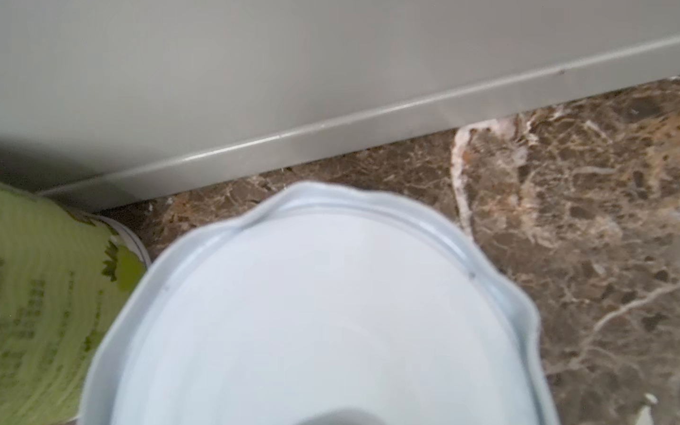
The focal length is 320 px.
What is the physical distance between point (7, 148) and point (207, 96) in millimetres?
62

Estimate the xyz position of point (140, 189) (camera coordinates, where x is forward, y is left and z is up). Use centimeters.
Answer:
(12.7, 7.8, 0.8)

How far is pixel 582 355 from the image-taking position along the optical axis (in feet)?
0.315

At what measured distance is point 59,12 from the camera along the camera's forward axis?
0.065 metres

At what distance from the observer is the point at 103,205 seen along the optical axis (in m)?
0.132

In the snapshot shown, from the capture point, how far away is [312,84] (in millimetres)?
94

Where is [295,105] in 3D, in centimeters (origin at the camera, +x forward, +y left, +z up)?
(10.0, 1.4, 3.1)

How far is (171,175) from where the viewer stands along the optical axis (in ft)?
0.398

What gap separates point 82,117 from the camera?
0.090m

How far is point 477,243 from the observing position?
111mm

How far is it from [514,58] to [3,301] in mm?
147

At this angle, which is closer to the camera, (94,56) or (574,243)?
(94,56)

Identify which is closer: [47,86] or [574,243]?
[47,86]

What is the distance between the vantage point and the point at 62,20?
6.6 centimetres

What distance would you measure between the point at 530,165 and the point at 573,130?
0.068 feet

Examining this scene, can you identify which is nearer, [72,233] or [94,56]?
[94,56]
